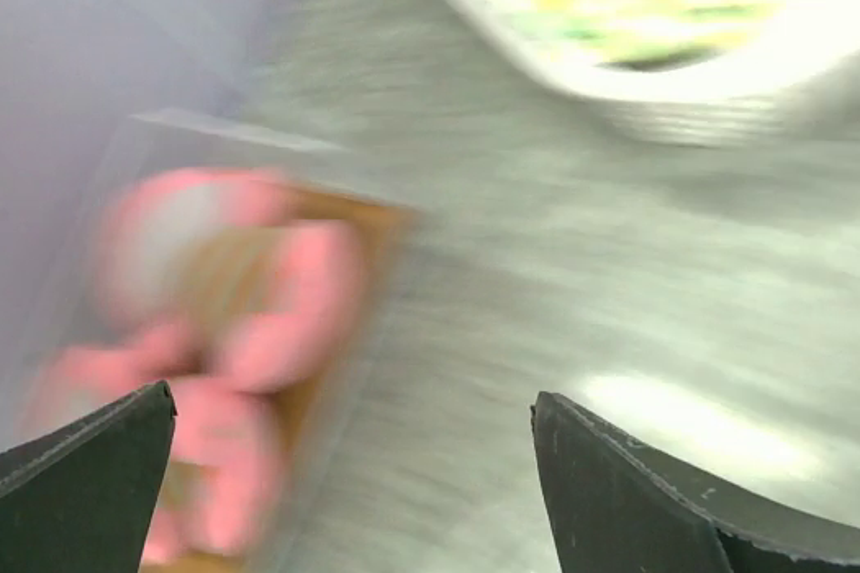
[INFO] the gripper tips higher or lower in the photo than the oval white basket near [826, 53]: lower
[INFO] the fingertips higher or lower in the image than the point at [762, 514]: higher
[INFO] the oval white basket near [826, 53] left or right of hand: right
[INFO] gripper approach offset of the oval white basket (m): 0.112
